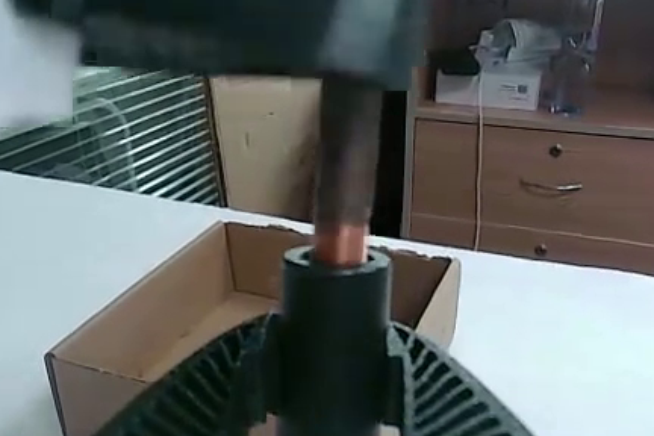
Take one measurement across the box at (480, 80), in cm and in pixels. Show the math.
Real size ≈ 25.3 cm
Edges: (436, 77), (539, 86)
Apparent size = √((539 - 436)² + (86 - 77)²) = 103 px
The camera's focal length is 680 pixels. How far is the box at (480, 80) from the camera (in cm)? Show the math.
Depth = focal length · real size / apparent size = 680 · 25.3 / 103 = 167.0 cm
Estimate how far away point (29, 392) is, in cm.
34.9
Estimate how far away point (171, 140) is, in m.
1.44
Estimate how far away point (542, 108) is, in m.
1.68
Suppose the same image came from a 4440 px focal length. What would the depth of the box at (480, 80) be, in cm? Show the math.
Depth = focal length · real size / apparent size = 4440 · 25.3 / 103 = 1090.6 cm
